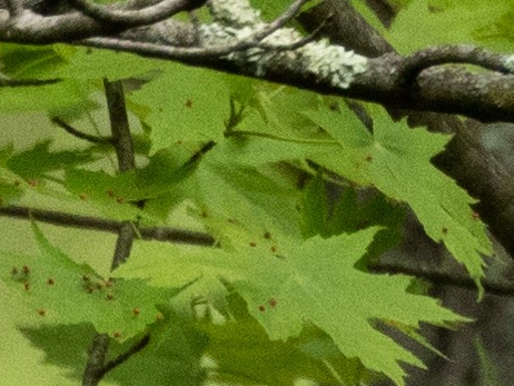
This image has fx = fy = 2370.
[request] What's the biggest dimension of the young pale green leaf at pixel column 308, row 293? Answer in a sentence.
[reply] At its longest, the young pale green leaf at pixel column 308, row 293 measures roughly 0.17 m.
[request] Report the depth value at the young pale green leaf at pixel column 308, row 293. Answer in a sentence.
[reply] Along the camera's viewing axis, the young pale green leaf at pixel column 308, row 293 is 1.20 m out.
